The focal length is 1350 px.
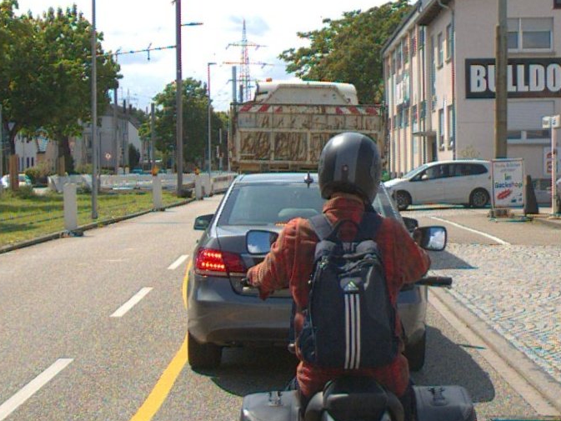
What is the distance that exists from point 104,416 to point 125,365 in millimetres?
2236

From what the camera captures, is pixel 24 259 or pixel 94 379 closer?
pixel 94 379

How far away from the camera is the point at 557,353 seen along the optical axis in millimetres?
11020

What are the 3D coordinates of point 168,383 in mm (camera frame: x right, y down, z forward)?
(-802, 1190, 9791)

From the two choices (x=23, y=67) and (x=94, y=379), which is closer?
(x=94, y=379)

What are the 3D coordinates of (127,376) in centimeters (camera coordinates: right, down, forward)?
(-114, 118, 1019)

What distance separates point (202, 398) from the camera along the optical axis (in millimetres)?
9083

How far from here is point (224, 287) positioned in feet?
31.4

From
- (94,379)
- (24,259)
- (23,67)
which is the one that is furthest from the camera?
(23,67)

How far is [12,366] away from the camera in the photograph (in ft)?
35.0

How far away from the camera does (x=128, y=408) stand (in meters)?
8.79

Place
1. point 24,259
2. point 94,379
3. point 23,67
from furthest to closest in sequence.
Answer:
point 23,67 → point 24,259 → point 94,379

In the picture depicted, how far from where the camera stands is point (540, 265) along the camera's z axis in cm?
1979

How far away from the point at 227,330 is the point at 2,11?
2046 inches

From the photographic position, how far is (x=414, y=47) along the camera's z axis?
66.8m

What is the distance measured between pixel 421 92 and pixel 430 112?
446cm

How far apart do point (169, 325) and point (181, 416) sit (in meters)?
4.70

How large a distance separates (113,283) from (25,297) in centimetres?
173

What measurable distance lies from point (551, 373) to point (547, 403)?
3.55 feet

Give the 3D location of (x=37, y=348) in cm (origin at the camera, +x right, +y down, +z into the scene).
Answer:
(-209, 113, 1171)

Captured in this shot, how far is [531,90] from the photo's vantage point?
49330 millimetres

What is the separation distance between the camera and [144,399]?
913cm
